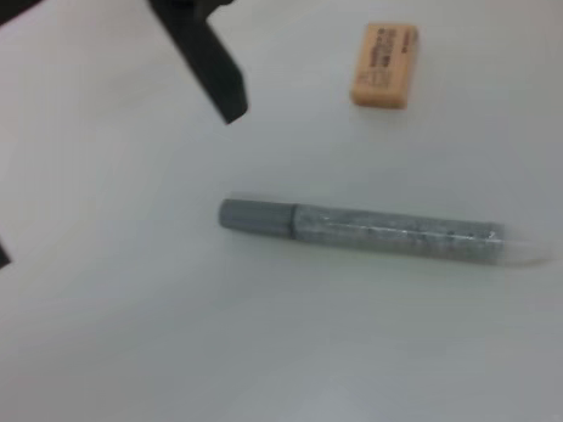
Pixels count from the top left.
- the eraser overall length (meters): 0.034
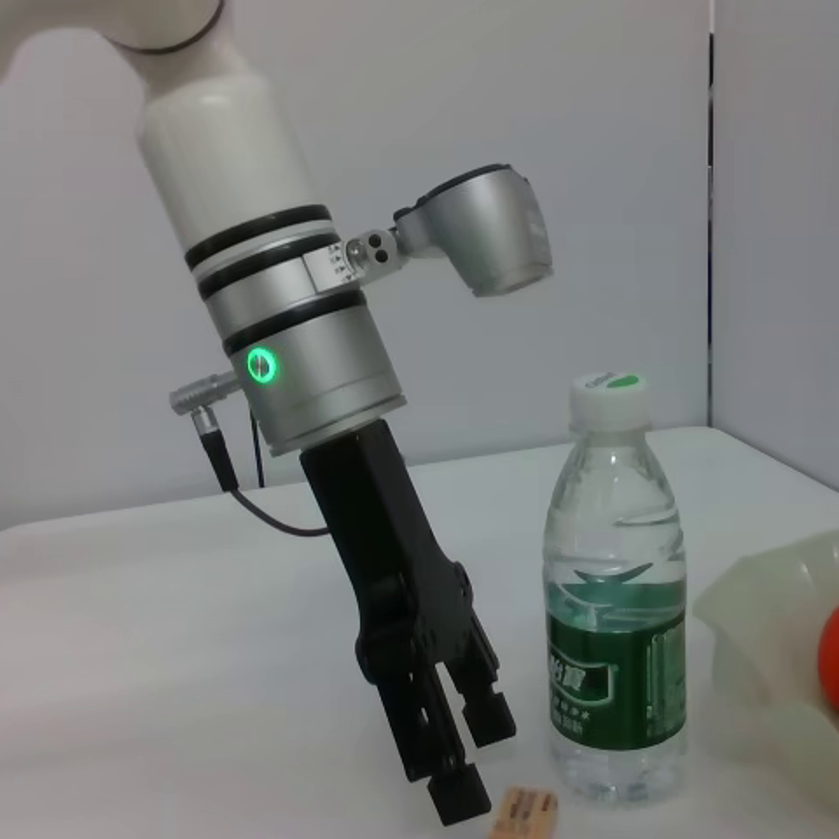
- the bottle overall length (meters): 0.179
